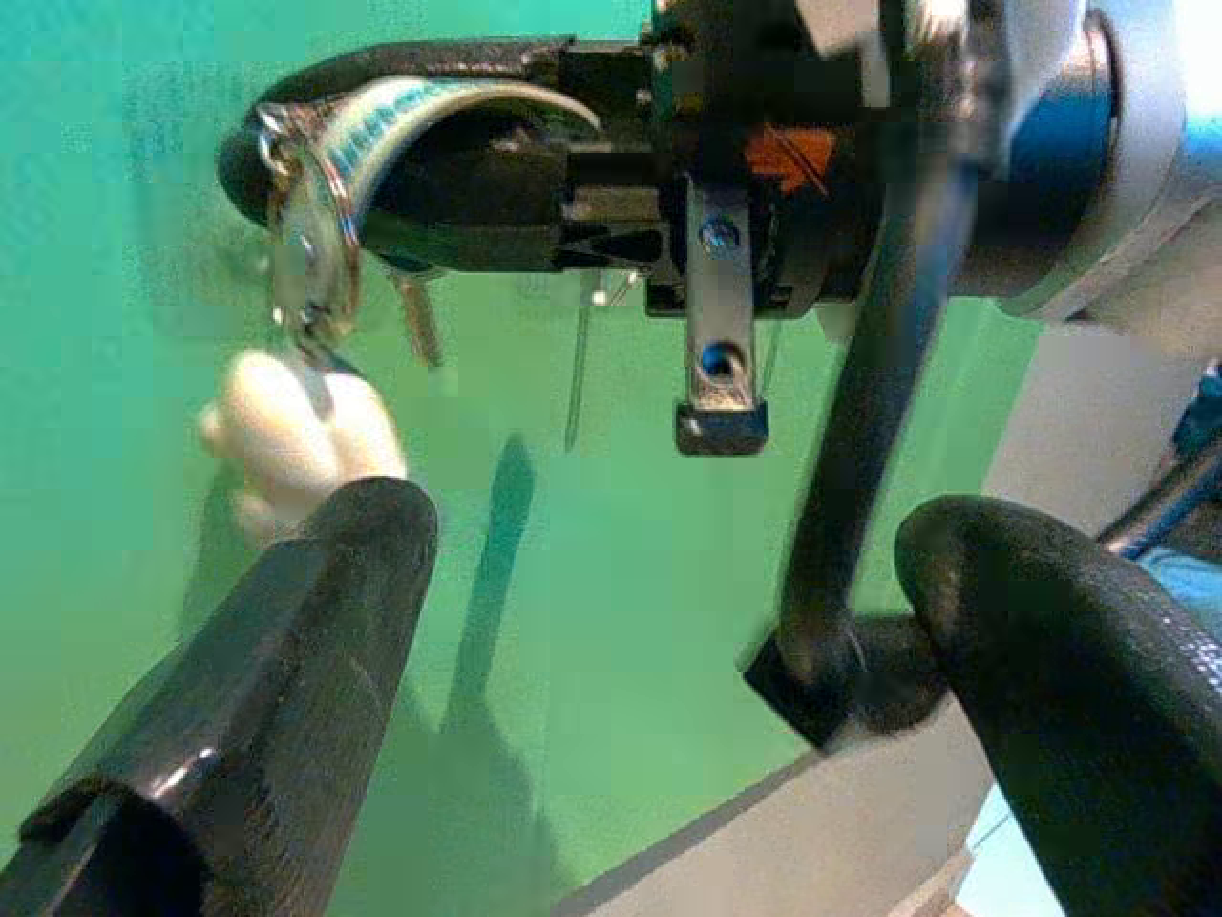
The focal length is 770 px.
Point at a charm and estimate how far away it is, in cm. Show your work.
Position in the image: (298, 432)
Edges: (230, 461), (375, 388)
Size in the image = sqrt((375 - 230)^2 + (461 - 388)^2) = 162 px
Physical size ≈ 2.8 cm
Depth = focal length * physical size / size in the image = 770 * 2.8 / 162 = 13.3 cm
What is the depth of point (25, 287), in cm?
15.4
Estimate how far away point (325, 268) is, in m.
0.119
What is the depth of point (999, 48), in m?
0.076
